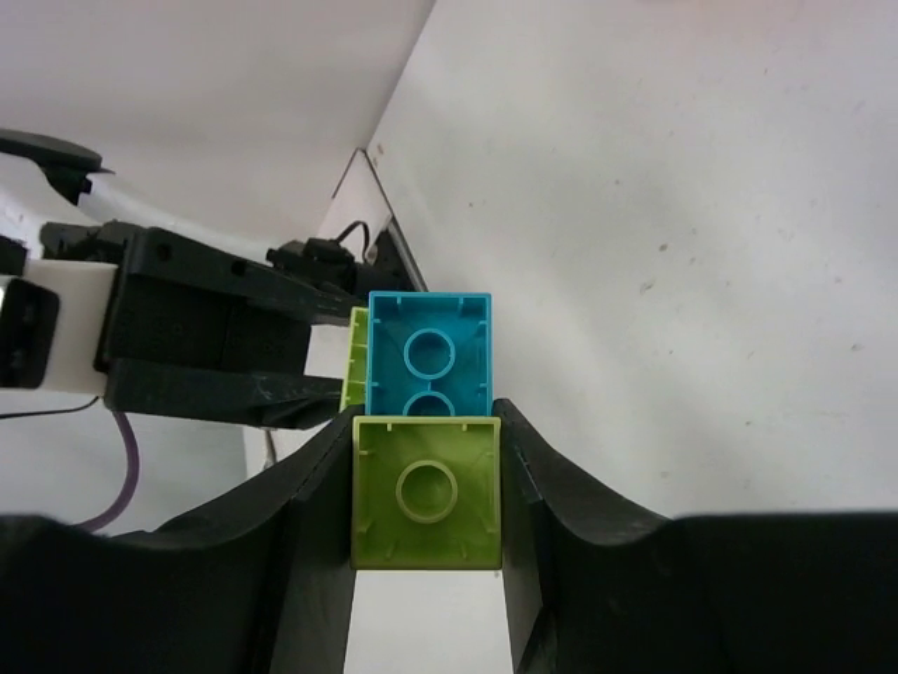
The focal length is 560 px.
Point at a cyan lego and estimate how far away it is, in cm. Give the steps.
Location: (430, 355)
Edge pixels: (368, 353), (491, 353)
Size in pixels = 491 - 368 = 123 px
Physical size: about 3.2 cm
Distance = focal length * physical size / size in pixels = 560 * 3.2 / 123 = 14.6 cm
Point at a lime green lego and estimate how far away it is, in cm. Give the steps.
Location: (425, 492)
Edge pixels: (426, 419), (426, 567)
Size in pixels = 567 - 419 = 148 px
Physical size: about 3.1 cm
Distance = focal length * physical size / size in pixels = 560 * 3.1 / 148 = 11.7 cm
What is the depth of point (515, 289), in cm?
47.5
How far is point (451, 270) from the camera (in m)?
0.567
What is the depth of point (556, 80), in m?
0.474
